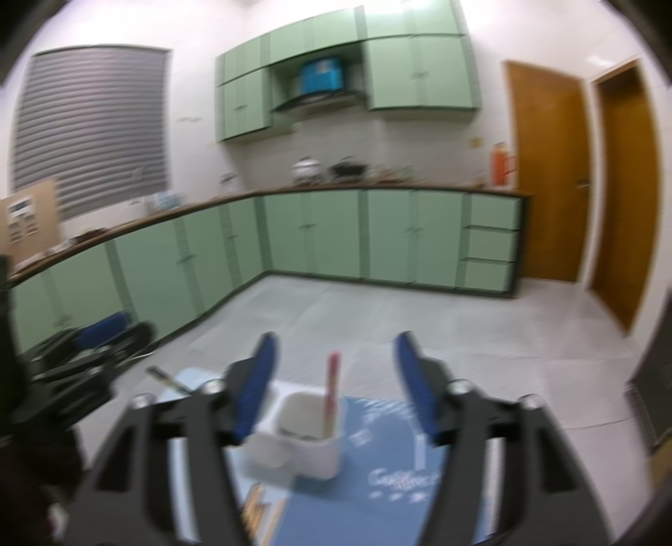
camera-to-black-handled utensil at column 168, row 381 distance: 0.7 ft
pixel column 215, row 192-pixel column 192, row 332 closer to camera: Pixel column 192, row 332
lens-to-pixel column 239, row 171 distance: 8.2 ft
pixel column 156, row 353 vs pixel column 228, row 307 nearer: Pixel column 156, row 353
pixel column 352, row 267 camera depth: 6.7 ft
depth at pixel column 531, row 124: 4.8 ft
